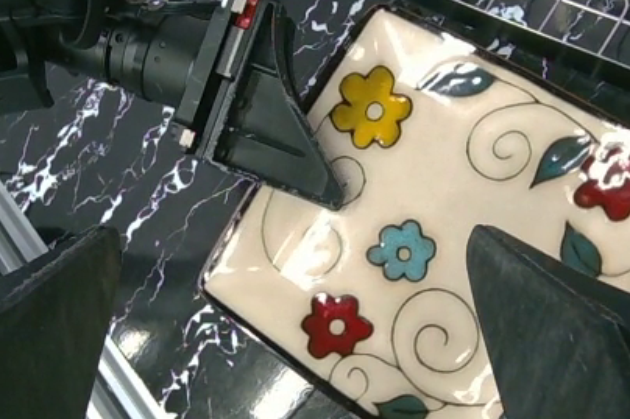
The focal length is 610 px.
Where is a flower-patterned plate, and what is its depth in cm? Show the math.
Location: (443, 142)
Opposite edges: (344, 402), (551, 90)
Apparent size = √((551 - 344)² + (402 - 90)²) = 374 px
True size ≈ 22.0 cm
Depth = focal length · true size / apparent size = 610 · 22.0 / 374 = 35.9 cm
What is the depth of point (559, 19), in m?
0.417
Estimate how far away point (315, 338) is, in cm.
37.7
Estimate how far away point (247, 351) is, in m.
0.438
